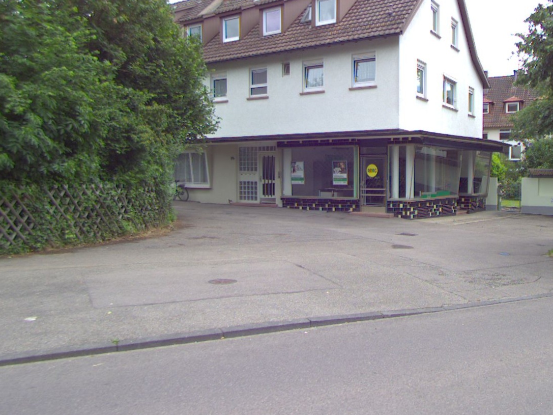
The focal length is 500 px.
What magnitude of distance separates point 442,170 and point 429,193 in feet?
12.4

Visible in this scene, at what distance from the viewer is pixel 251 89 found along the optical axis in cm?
2151

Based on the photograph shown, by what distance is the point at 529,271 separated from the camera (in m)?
8.41

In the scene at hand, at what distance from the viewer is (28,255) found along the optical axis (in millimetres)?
8748

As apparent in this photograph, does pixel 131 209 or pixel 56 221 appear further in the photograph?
pixel 131 209

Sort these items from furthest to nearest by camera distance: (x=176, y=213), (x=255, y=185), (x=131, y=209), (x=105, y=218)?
(x=255, y=185)
(x=176, y=213)
(x=131, y=209)
(x=105, y=218)

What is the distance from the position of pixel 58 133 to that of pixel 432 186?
15.1m

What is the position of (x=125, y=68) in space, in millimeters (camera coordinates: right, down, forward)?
(-3703, -3310, 12811)

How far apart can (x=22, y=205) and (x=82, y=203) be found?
1284 millimetres

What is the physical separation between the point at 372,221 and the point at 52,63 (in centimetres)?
975

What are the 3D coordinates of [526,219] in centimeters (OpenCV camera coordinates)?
(885, 42, 1695)

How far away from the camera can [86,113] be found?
983cm

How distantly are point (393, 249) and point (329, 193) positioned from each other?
348 inches

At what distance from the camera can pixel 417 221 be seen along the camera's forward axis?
15.4 m

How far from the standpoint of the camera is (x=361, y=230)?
43.1 feet

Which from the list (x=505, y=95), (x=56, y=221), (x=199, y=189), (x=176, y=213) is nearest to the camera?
(x=56, y=221)

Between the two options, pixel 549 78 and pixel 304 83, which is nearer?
pixel 549 78

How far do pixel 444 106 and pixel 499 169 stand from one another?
16.2 metres

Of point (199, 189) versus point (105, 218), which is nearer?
point (105, 218)

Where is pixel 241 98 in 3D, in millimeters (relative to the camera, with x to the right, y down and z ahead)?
(-1456, -4447, 21346)

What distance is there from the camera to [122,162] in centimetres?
1193

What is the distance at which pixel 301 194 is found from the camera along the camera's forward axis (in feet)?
64.4

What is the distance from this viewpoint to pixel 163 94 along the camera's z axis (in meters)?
15.4
